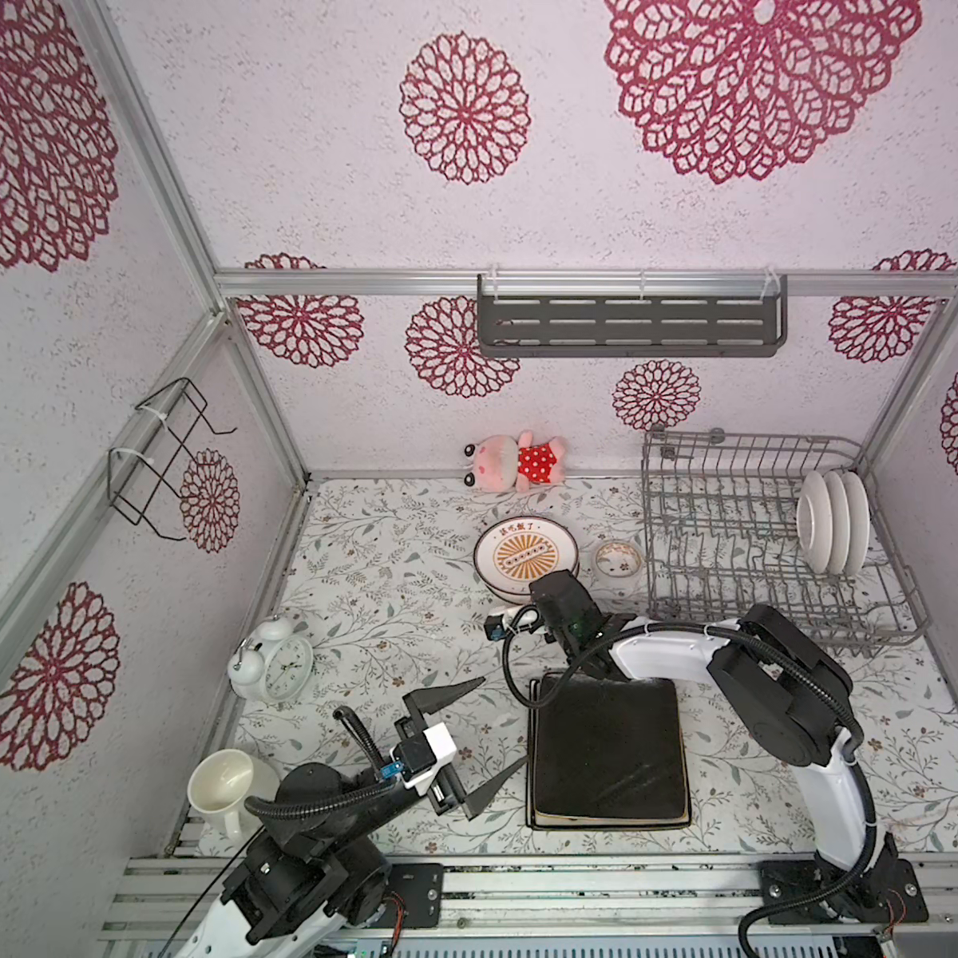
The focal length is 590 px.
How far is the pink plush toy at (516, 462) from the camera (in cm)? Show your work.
Physical size ≈ 19.7 cm
Edges: (466, 462), (565, 462)
Size in pixels = 565 - 466 = 99 px
Distance = focal length × physical size / size in pixels = 590 × 19.7 / 99 = 117.4 cm
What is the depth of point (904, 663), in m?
0.969
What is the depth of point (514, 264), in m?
0.940
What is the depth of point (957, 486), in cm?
100.7
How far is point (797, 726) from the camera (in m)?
0.530
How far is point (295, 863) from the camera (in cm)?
55.7
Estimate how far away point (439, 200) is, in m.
0.867
